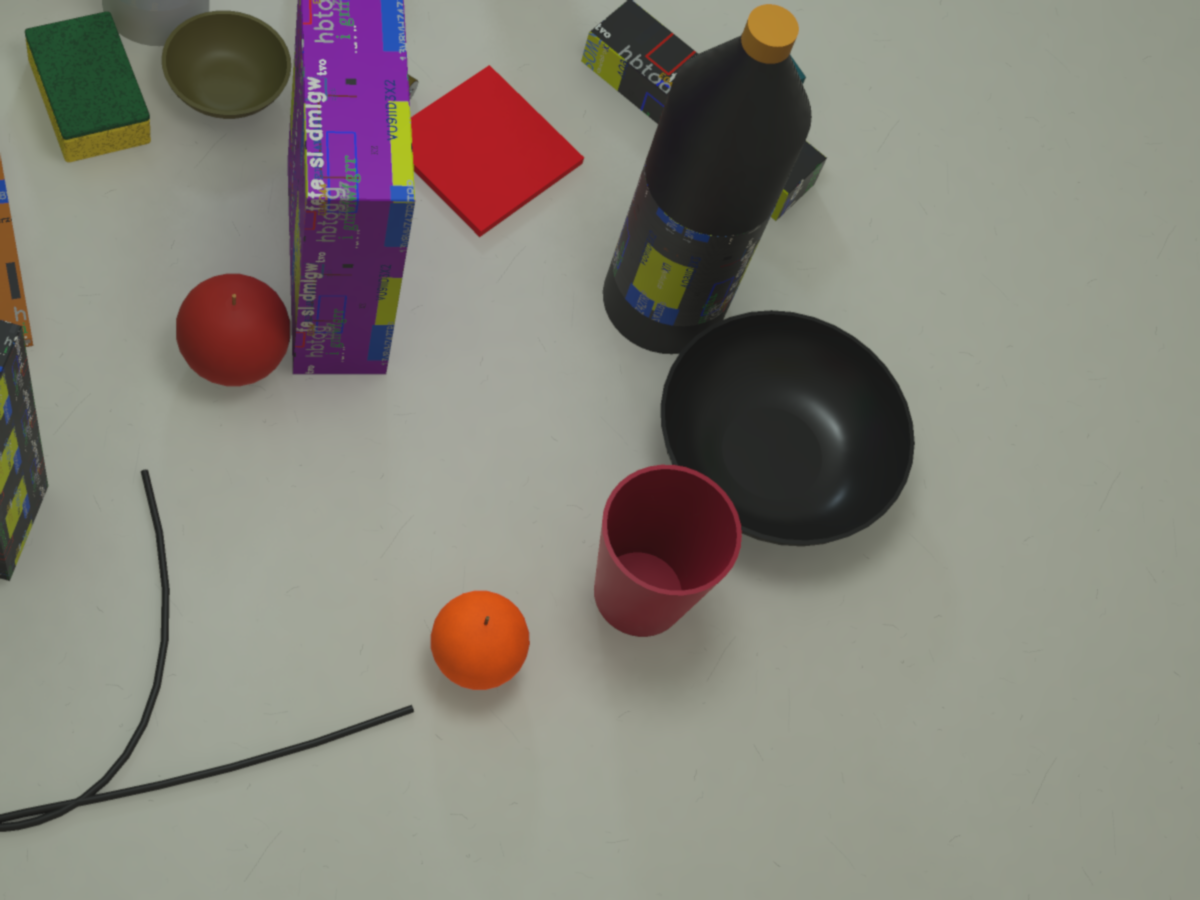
Question: Is the bottle at (709,185) in excess of 3.1 ft from the lens? (Y/N)
Answer: Y.

Question: Is the spot at (674,375) in excess of 10 ft from the lens? (Y/N)
Answer: N.

Question: Is the spot at (690,185) in excess of 2 ft from the lens? (Y/N)
Answer: Y.

Question: Is the tile at (488,150) in excess of 10 ft from the lens? (Y/N)
Answer: N.

Question: Is the bowl at (226,64) in excess of 8 ft from the lens? (Y/N)
Answer: N.

Question: Is the sponge at (88,86) in excess of 3 ft from the lens? (Y/N)
Answer: Y.

